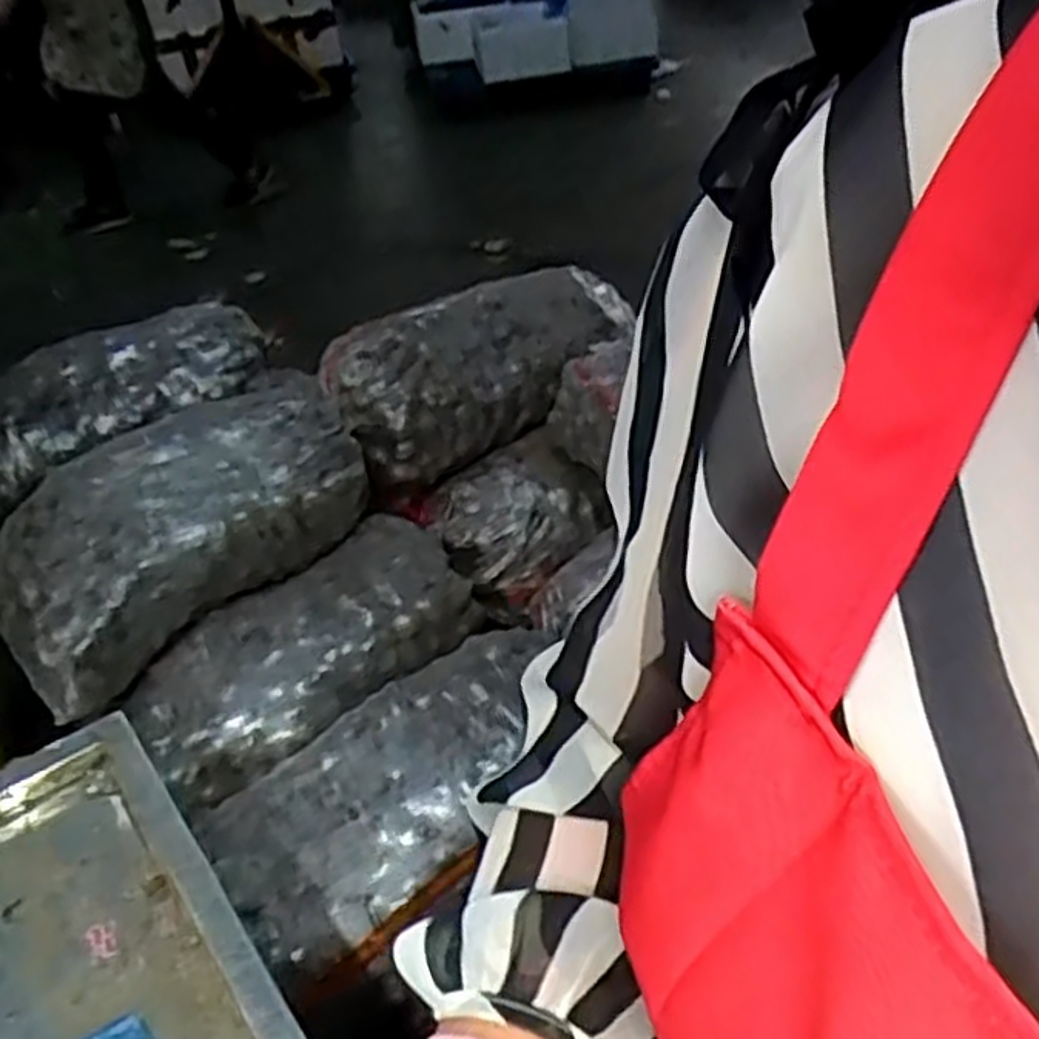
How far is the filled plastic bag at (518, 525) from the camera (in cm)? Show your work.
Opposite edges: (456, 569), (583, 464)
Real size ≈ 27.0 cm
Apparent size = sqrt((583 - 456)^2 + (569 - 464)^2) = 165 px
Focal length ≈ 980 px
Depth = focal length * real size / apparent size = 980 * 27.0 / 165 = 160.4 cm
